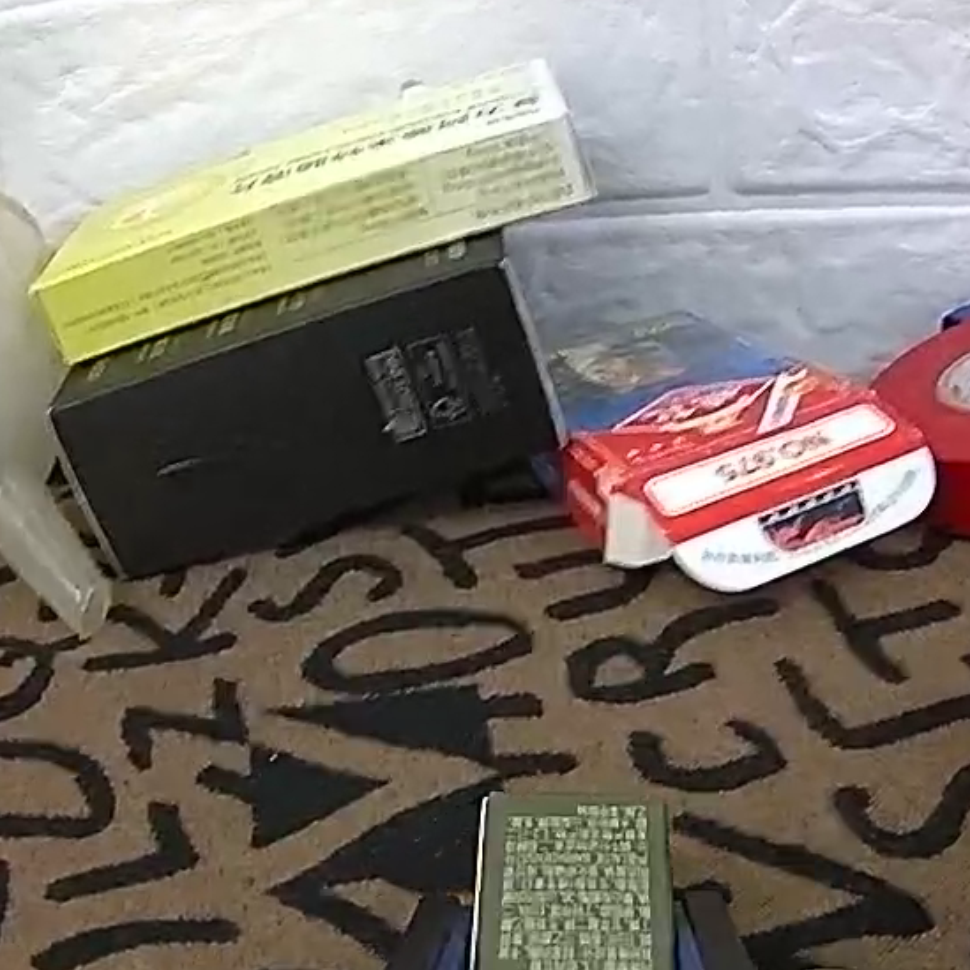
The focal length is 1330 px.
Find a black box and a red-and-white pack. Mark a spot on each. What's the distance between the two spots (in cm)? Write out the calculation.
Black box: pixel (251, 428), depth ≈ 23.6 cm
Red-and-white pack: pixel (732, 460), depth ≈ 22.4 cm
Difference across the image ≈ 8.6 cm
Depth difference = 23.6 - 22.4 = 1.2 cm
Total distance = sqrt(difference across the image^2 + depth difference^2) = sqrt(8.6^2 + 1.2^2) = 8.7 cm
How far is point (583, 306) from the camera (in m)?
0.34
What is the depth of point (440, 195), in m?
0.23
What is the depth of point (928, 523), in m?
0.24
